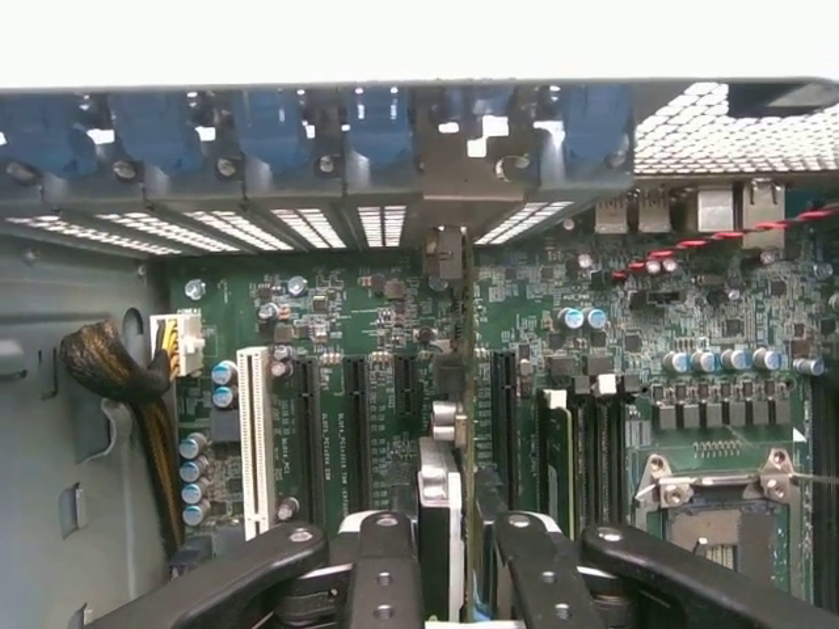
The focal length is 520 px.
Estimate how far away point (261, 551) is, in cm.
9.5
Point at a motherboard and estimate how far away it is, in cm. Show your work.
Location: (645, 367)
Edges: (203, 354), (812, 412)
Size in the image = sqrt((812 - 203)^2 + (412 - 354)^2) = 612 px
Physical size: about 26.5 cm
Depth = focal length * physical size / size in the image = 520 * 26.5 / 612 = 22.5 cm
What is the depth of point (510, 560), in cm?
9.4
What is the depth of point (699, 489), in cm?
22.3
